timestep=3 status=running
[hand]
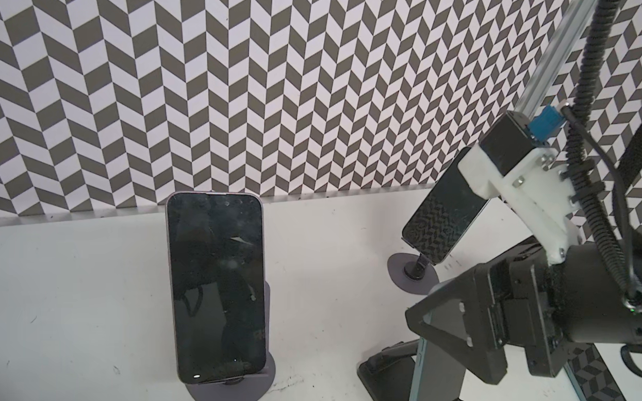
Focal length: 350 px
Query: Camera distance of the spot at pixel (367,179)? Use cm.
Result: 68.6
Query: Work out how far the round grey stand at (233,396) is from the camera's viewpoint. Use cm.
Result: 32.7
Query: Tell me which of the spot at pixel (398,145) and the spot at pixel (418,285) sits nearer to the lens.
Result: spot at pixel (418,285)
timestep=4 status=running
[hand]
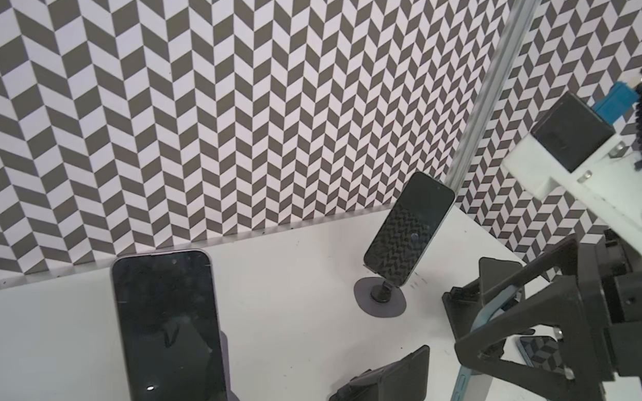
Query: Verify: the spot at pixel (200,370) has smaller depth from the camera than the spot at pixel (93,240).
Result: yes
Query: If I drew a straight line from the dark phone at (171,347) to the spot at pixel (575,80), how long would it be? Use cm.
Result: 74.7
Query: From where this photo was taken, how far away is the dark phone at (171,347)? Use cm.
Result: 28.6
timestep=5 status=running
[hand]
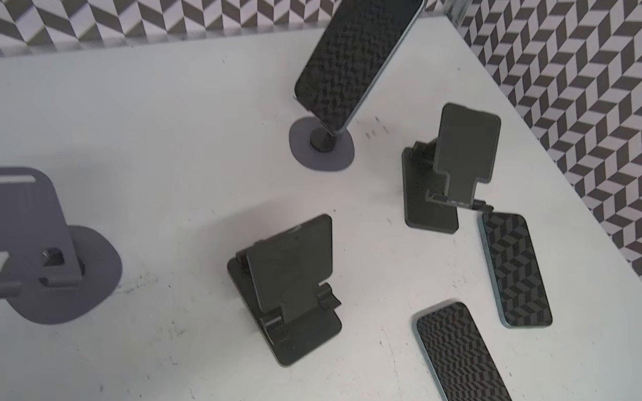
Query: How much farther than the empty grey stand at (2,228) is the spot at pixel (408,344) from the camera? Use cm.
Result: 7.5
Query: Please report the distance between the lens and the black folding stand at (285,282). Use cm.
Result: 27.9
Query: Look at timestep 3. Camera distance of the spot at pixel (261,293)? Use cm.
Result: 29.9
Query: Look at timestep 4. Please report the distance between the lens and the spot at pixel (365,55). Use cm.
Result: 57.9
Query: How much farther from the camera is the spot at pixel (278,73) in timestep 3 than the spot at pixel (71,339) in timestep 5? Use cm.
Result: 20.9
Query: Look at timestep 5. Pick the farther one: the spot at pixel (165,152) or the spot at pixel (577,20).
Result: spot at pixel (577,20)
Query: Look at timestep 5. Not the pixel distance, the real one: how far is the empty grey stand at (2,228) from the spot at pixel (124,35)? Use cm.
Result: 33.0
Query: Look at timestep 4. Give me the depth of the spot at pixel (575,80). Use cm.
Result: 62.4
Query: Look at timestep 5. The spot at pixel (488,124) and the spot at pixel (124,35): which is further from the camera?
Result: spot at pixel (124,35)
